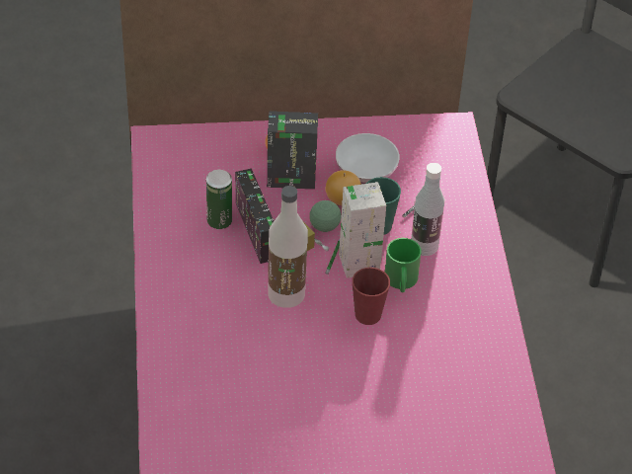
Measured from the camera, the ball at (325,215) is 3.4 m away.
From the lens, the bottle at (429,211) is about 3.3 m away.
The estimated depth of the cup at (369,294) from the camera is 3.3 m.
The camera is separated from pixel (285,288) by 3.2 m.
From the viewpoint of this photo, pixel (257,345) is 3.2 m away.
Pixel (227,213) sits 3.4 m from the camera.
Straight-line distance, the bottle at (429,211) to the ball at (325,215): 0.2 m.
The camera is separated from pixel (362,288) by 3.2 m.
